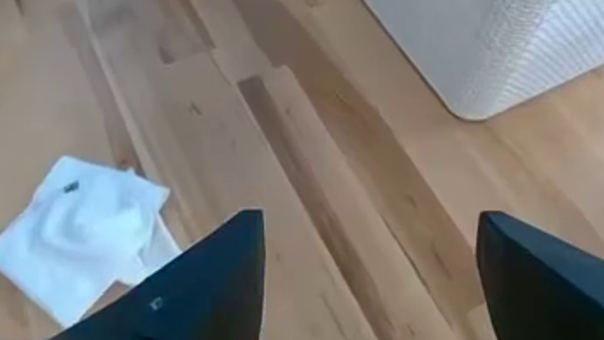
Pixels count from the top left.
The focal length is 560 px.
Query: The white garment located at x=83, y=228 — depth in centimeters?
Result: 35.5 cm.
Query: Estimate the true distance between the white garment located at x=83, y=228 and pixel x=584, y=323. (in centimeters)
Result: 33.2 cm.
Query: depth of pixel x=580, y=56
(in centimeters)
Result: 40.2 cm.
Query: Tell me the distance from the camera to pixel x=530, y=125. (in centimeters)
Result: 42.6 cm.
Query: Distance from pixel x=204, y=144 to pixel x=580, y=56 in centimeters?
Result: 28.5 cm.
Query: Which is further into the scene, pixel x=584, y=323 or pixel x=359, y=180?
Result: Pixel x=359, y=180.
Query: Depth of pixel x=194, y=323 from the viewer in centimeters?
Result: 6.4 cm.
